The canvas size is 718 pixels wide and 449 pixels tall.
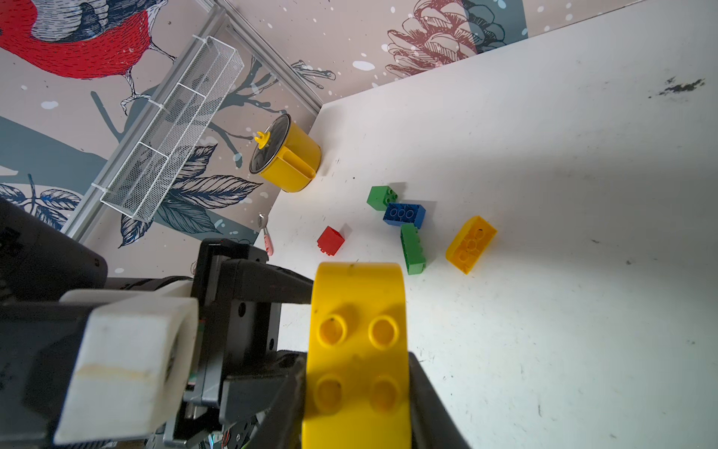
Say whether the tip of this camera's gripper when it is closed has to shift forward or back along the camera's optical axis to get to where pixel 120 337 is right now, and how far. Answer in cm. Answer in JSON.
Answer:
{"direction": "back", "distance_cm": 2.8}

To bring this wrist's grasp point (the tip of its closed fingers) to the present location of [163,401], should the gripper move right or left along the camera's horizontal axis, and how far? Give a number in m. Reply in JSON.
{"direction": "left", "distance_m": 0.057}

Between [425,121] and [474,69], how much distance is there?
4.70 inches

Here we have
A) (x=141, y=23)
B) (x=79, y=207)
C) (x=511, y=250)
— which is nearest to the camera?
(x=511, y=250)

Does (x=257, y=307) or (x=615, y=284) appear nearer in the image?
(x=257, y=307)

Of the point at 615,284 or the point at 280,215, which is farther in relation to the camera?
the point at 280,215

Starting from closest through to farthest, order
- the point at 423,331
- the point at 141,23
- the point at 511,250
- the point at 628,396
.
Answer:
the point at 628,396
the point at 511,250
the point at 423,331
the point at 141,23

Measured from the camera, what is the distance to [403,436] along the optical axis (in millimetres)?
76

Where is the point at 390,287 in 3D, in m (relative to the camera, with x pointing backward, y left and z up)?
(-0.088, -0.012, -0.021)

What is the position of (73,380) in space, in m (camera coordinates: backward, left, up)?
(-0.063, 0.071, -0.037)

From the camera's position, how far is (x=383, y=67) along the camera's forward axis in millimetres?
636

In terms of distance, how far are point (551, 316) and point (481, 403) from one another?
110mm

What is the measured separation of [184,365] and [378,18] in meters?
0.64

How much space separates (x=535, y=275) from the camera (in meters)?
0.28

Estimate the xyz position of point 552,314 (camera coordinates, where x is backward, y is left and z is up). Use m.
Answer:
(-0.255, -0.198, -0.087)

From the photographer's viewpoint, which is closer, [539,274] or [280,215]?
[539,274]

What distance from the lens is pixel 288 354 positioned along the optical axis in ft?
0.59

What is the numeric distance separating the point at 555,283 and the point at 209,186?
2.615 ft

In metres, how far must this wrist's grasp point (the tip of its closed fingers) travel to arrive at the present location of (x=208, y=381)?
0.09

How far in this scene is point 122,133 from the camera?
59.2cm

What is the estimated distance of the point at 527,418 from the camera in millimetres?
236

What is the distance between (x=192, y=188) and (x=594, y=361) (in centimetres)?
84.3

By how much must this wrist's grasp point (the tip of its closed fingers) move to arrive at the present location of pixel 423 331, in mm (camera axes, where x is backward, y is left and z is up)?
(-235, -86, -83)

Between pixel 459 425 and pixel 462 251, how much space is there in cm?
17.5

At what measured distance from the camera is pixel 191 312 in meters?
0.09

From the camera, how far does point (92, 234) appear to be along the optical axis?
0.57 meters

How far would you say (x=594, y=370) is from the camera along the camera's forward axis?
0.727ft
